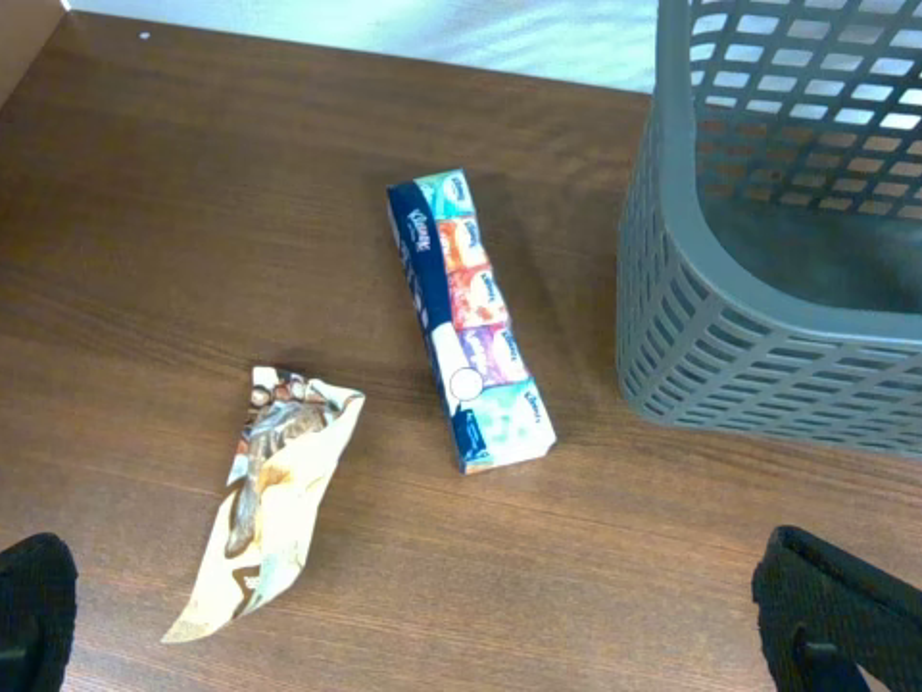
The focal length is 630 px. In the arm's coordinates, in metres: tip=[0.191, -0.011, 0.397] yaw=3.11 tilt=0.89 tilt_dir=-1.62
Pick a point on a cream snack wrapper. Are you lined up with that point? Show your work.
Cream snack wrapper: at (304, 412)
Going straight down, the gripper lands at: (433, 623)
Offset right in the picture ≈ -0.101 m
Offset up in the picture ≈ 0.148 m
Picture right, in the arm's axes = (cos(yaw), sin(yaw)) = (cos(3.11), sin(3.11)) = (-1.000, 0.032)
Picture up, in the arm's axes = (-sin(yaw), cos(yaw)) = (-0.032, -1.000)
Move = offset right × picture right + offset up × picture up = -0.101 × (-1.000, 0.032) + 0.148 × (-0.032, -1.000) = (0.096, -0.151) m
New position = tip + move = (0.191, -0.011) + (0.096, -0.151) = (0.287, -0.162) m
Distance to move = √(0.096² + (-0.151)²) = 0.179 m
Lined up (within 0.02 m)? 0.179 ≥ 0.02, so no
